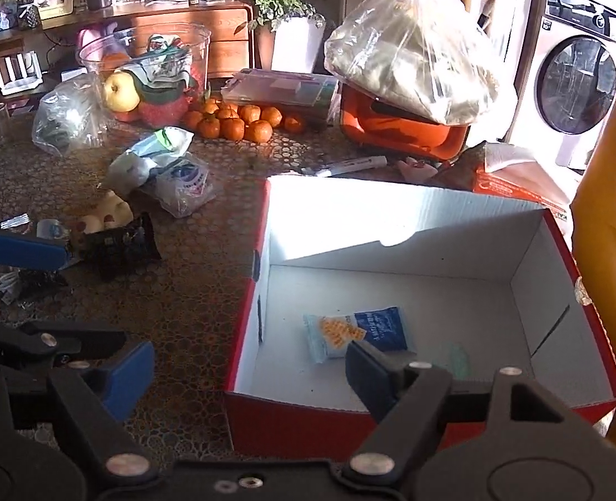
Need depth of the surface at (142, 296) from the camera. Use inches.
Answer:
15.4 in
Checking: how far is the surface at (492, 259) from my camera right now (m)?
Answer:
0.410 m
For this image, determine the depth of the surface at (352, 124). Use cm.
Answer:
57.9 cm
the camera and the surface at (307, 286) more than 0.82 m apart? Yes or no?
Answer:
no
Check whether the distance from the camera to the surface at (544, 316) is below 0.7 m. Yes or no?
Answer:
yes
